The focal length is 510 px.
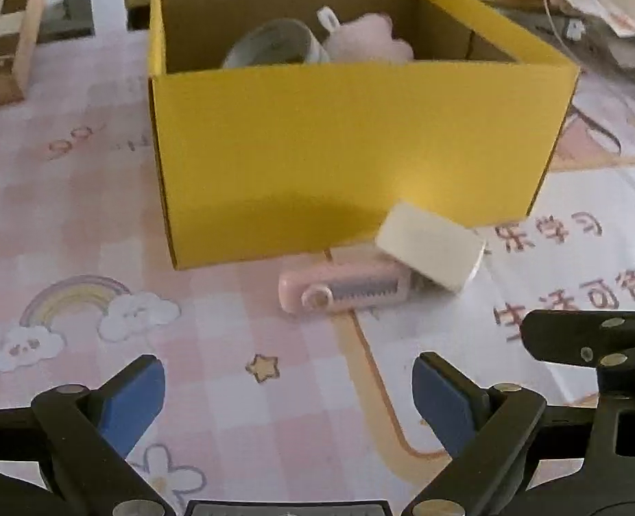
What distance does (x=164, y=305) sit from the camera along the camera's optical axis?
26.2cm

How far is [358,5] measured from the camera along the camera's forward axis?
40.1 centimetres

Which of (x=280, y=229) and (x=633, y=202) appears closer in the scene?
(x=280, y=229)

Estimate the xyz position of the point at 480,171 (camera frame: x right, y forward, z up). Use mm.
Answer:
(97, 291, 50)

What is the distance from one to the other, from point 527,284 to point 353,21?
266 millimetres

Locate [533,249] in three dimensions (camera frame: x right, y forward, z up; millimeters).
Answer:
(143, 318, 5)

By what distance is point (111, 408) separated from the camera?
102 millimetres

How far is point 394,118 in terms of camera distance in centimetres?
24.5

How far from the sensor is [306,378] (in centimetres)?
23.9

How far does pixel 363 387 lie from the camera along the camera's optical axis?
0.238m

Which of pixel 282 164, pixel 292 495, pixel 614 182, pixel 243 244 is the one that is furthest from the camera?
pixel 614 182

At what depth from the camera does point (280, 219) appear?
10.79 inches

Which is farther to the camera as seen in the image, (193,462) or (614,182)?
(614,182)

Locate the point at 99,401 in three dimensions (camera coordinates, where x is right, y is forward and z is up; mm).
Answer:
(-46, 100, -31)

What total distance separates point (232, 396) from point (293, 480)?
50 mm

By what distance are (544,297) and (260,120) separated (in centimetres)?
19.5

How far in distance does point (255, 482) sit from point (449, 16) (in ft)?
1.183

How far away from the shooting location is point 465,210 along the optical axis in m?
0.312

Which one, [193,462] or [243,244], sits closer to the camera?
[193,462]

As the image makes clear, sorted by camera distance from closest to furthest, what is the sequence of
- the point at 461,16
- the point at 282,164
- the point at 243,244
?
the point at 282,164, the point at 243,244, the point at 461,16

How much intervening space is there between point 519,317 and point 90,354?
23.1 centimetres

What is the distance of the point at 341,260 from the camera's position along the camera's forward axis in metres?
0.297

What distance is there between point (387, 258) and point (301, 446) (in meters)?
0.106
